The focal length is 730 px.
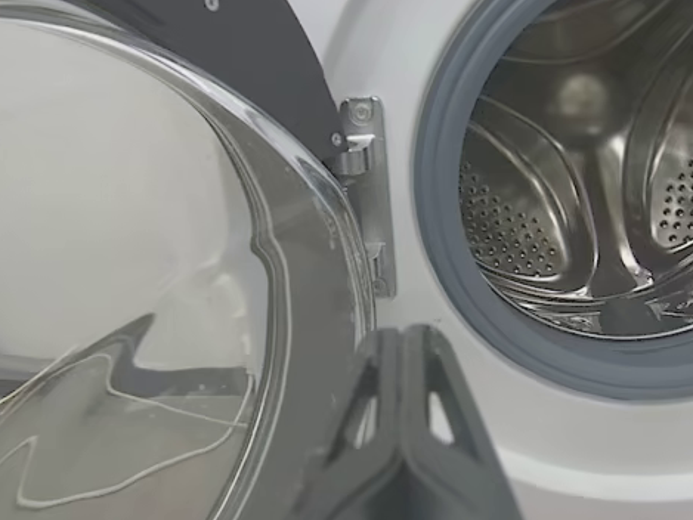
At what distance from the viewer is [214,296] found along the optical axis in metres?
0.354

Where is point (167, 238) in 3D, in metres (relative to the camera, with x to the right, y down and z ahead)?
(-0.078, -0.009, 0.332)

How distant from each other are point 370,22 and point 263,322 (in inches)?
8.37

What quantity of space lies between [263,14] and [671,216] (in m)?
0.583

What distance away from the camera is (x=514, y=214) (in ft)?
2.826

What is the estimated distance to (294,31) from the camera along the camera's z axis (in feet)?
1.290

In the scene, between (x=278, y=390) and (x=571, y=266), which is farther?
(x=571, y=266)

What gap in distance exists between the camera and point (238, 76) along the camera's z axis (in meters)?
0.363

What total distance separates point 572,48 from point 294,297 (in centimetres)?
55.1

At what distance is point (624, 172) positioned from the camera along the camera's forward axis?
821 millimetres

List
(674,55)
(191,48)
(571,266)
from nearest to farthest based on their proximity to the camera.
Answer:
(191,48) < (674,55) < (571,266)

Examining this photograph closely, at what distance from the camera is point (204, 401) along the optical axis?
1.187 feet

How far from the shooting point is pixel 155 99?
31.1cm

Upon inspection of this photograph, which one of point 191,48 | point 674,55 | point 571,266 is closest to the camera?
point 191,48

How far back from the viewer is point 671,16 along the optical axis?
0.724 m

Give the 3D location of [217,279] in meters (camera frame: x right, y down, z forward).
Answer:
(-0.061, 0.010, 0.353)

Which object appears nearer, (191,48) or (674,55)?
(191,48)

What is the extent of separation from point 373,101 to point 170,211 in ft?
0.648

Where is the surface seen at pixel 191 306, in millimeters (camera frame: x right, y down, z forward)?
(-72, 22, 347)

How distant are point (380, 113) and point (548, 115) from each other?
40.5 centimetres

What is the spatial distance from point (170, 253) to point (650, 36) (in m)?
0.621

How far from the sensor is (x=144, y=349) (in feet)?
1.106
